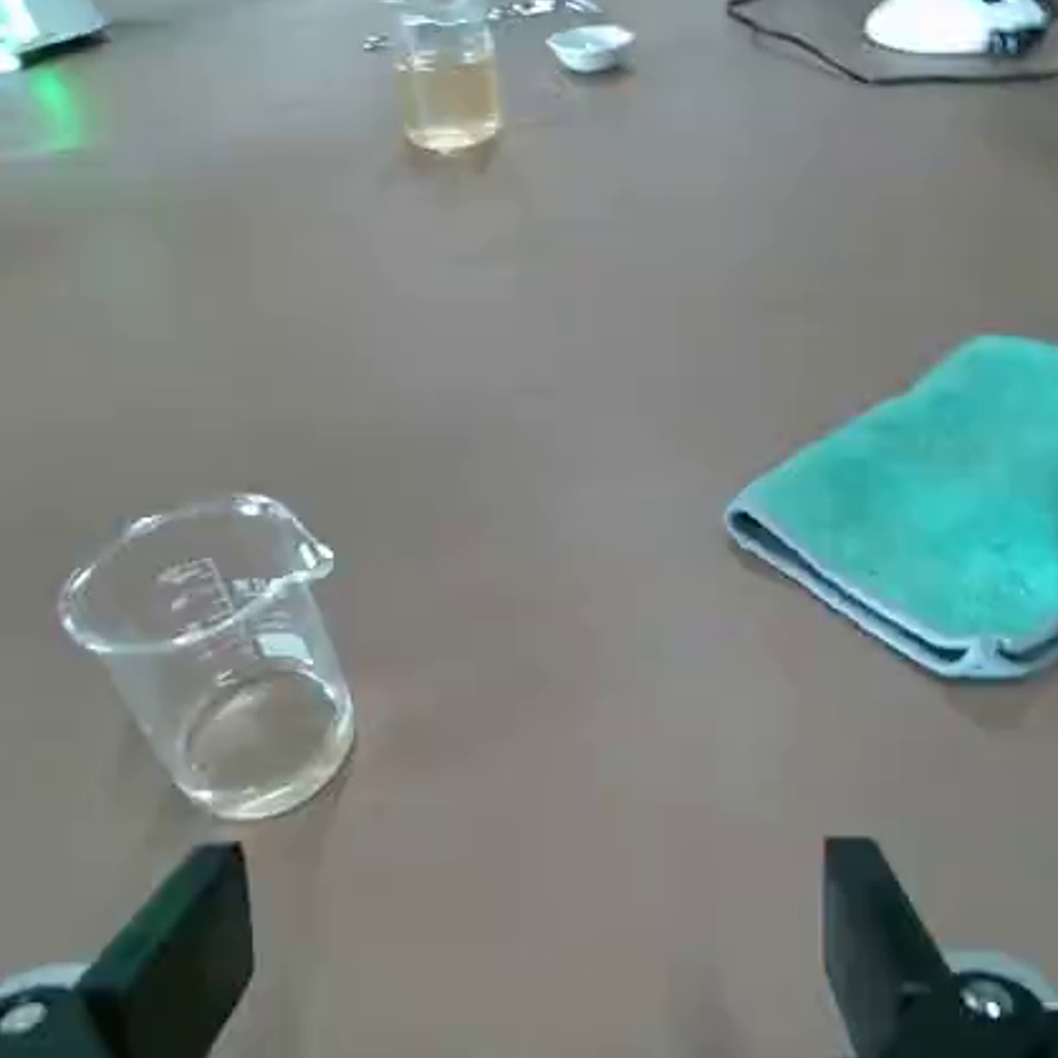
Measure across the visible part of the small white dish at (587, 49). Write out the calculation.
Real size ≈ 5.9 cm
Edges: (557, 52), (630, 44)
Size in the image = sqrt((630 - 557)^2 + (52 - 44)^2) = 73 px
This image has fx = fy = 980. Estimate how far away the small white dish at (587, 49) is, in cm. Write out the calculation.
Distance = focal length * real size / size in the image = 980 * 5.9 / 73 = 79.2 cm
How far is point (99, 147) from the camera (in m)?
0.778
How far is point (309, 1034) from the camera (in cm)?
22.4
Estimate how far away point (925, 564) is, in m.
0.309
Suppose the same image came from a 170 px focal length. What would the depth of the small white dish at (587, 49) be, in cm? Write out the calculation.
Distance = focal length * real size / size in the image = 170 * 5.9 / 73 = 13.7 cm
